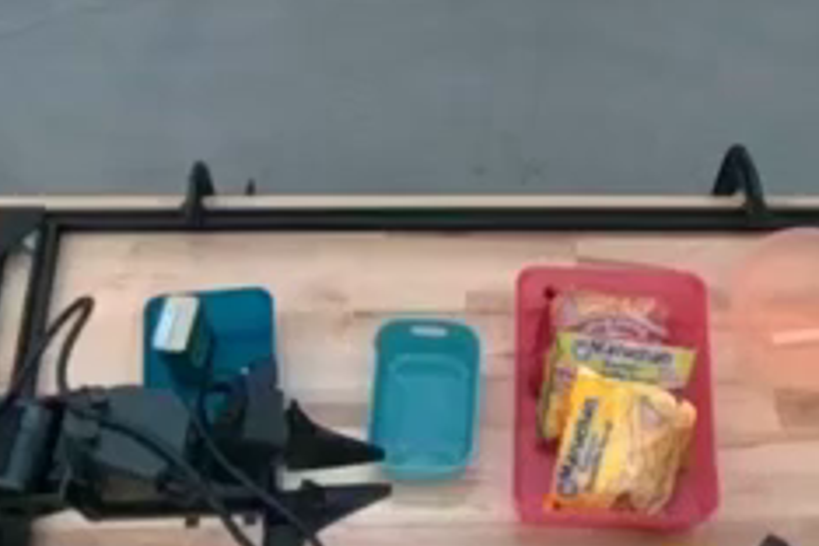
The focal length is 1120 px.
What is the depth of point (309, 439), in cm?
80.8
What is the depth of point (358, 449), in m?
0.820
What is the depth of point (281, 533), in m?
0.737
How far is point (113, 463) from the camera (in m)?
0.672
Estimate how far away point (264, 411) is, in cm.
73.3
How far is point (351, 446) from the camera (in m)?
0.817
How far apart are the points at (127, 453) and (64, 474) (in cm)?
6.9
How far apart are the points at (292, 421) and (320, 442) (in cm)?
2.6
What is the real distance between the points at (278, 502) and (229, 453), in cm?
5.1
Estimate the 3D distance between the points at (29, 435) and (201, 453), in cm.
11.2
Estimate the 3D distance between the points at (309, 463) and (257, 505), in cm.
6.8
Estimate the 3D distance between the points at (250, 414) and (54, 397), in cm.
14.1
